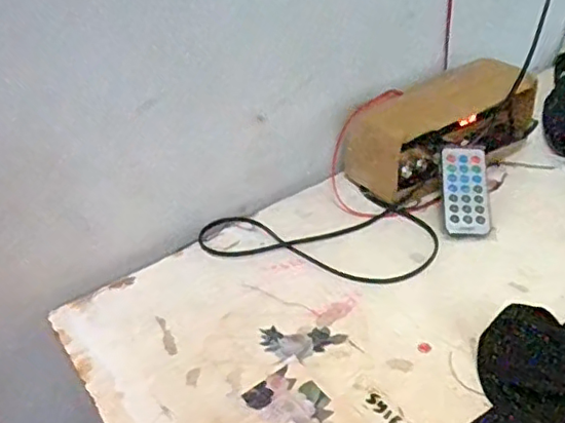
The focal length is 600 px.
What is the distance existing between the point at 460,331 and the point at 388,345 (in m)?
0.054

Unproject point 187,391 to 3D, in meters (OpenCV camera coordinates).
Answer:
(-0.066, 0.125, 0.418)

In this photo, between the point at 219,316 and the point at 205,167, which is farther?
the point at 205,167

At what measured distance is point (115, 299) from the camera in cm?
48.9

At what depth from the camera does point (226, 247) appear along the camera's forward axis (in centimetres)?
52.9

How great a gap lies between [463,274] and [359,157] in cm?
14.4

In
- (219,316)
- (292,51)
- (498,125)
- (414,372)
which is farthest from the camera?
(498,125)

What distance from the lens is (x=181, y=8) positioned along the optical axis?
1.379 feet

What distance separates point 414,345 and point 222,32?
0.275 metres

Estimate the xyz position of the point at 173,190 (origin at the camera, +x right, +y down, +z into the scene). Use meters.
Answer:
(-0.094, -0.018, 0.518)

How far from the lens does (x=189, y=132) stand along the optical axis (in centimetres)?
49.7

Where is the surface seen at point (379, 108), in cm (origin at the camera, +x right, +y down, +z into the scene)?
(8.8, -9.3, 54.5)

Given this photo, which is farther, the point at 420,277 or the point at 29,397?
the point at 29,397

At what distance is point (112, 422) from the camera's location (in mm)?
405

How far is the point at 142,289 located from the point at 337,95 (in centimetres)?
25.1

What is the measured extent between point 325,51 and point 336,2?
0.141 ft

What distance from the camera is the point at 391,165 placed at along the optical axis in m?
0.532

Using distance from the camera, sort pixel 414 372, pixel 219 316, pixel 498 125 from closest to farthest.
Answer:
pixel 414 372 < pixel 219 316 < pixel 498 125

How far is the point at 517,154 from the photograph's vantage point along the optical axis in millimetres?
610

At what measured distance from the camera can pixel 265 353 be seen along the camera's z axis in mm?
439

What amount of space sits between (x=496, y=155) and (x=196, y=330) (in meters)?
0.335

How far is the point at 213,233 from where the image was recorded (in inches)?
21.49

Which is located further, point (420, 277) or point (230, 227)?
point (230, 227)
